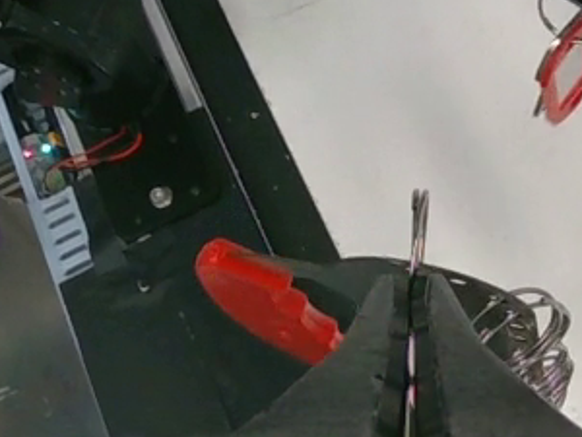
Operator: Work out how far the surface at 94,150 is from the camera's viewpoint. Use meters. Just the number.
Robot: 0.555
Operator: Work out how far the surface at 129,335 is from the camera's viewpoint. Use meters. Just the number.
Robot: 0.523
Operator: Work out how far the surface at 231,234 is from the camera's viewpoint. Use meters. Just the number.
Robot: 0.531
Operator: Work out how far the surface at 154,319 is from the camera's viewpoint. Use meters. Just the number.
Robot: 0.523
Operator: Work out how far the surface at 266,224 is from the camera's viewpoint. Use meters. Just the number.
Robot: 0.529
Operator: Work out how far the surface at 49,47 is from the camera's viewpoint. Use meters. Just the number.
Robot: 0.446
